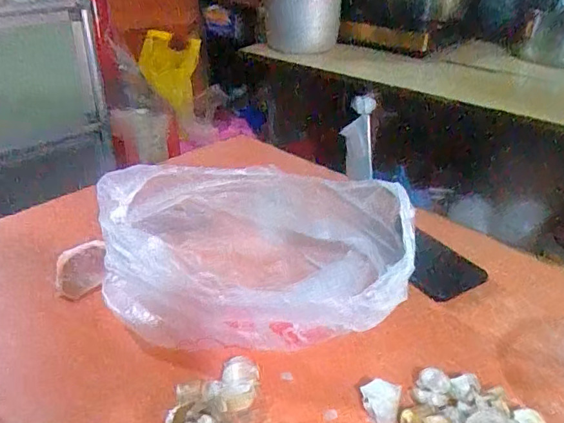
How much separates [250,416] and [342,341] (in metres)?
0.103

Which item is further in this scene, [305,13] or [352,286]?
[352,286]

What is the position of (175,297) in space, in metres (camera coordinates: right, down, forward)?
(-0.091, 0.074, 0.425)

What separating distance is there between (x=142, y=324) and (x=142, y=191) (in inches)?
4.80

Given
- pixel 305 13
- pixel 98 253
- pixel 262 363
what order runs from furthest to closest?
pixel 98 253
pixel 262 363
pixel 305 13

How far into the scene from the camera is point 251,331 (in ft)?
1.363

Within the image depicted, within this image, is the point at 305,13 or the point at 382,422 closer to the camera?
the point at 305,13

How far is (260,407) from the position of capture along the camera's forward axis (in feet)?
1.244

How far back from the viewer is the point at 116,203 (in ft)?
1.516

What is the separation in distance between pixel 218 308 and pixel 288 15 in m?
0.255

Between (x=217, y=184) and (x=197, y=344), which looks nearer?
(x=197, y=344)

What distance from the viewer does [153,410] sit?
37.1 cm

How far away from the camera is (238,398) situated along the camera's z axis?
37.9cm

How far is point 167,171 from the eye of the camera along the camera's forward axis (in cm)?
44.5

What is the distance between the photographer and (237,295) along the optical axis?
415mm

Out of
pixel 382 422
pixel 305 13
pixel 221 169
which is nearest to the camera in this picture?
pixel 305 13

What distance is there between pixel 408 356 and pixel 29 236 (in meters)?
0.420

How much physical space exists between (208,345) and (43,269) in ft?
0.715

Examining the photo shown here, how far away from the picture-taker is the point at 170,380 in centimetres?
40.0

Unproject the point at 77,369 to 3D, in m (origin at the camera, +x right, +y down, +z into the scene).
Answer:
(-0.171, 0.132, 0.415)

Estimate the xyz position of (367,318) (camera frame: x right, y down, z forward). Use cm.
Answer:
(7.3, 9.1, 42.5)

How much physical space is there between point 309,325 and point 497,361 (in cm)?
16.6

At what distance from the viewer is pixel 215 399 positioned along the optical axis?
14.64 inches
